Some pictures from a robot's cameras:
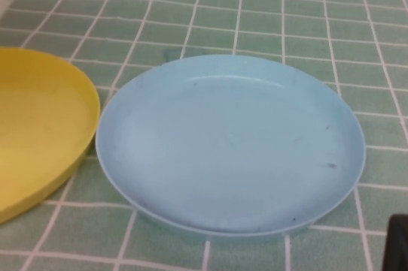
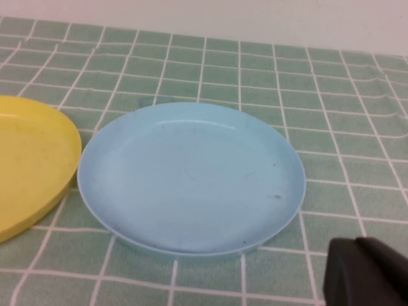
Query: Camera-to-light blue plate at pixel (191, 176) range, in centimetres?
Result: 34.2 centimetres.
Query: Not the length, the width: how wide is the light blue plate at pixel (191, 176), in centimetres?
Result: 19.0 centimetres.
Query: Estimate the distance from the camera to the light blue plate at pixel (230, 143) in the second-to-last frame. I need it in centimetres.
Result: 34.1 centimetres.
